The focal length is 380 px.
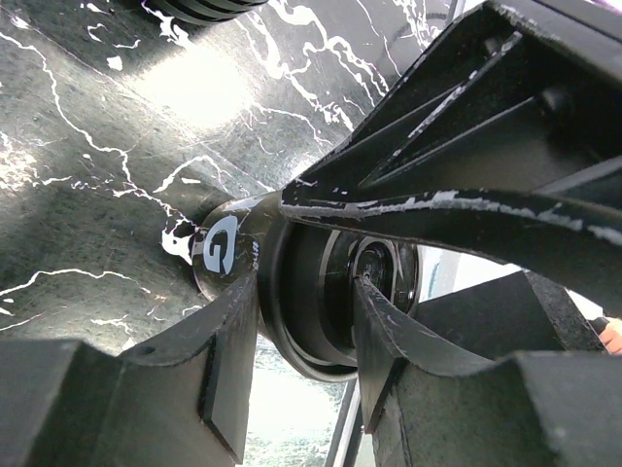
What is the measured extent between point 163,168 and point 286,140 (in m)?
0.090

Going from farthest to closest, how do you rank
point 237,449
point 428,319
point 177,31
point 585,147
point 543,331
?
1. point 177,31
2. point 428,319
3. point 543,331
4. point 237,449
5. point 585,147

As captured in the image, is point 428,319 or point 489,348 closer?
point 489,348

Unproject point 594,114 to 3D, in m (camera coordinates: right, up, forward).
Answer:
(0.050, 0.022, 0.066)

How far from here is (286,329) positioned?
0.447 ft

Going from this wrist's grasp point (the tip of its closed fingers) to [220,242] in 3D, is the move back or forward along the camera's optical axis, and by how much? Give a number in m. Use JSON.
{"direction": "forward", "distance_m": 0.021}

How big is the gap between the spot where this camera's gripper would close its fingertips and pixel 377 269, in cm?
3.2

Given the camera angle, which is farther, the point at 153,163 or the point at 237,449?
the point at 153,163

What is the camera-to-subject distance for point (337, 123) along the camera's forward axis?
295 mm

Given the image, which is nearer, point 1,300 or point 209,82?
point 1,300

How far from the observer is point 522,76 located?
3.23 inches

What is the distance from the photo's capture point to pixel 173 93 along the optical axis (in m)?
0.197

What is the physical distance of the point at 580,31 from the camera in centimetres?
6.8

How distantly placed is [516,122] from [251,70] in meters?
0.187

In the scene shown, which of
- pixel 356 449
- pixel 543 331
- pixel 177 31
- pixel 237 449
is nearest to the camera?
pixel 237 449

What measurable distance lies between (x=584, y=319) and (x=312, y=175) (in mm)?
119

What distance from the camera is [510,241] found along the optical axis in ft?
0.209

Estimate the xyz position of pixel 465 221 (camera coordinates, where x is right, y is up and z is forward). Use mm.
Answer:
(28, 3, 69)

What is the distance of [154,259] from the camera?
0.196 m

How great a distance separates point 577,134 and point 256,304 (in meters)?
0.098

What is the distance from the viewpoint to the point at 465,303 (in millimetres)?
169

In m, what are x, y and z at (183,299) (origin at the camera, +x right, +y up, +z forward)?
(-0.071, -0.034, 0.209)

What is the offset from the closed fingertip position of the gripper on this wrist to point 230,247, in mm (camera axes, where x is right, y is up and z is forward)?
(-33, 15, 13)

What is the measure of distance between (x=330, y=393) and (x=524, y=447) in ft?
0.965

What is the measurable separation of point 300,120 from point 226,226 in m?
0.127

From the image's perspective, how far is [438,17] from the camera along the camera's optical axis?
407mm

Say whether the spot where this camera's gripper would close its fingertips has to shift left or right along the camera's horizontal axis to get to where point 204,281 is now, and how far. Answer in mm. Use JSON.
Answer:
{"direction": "left", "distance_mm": 52}
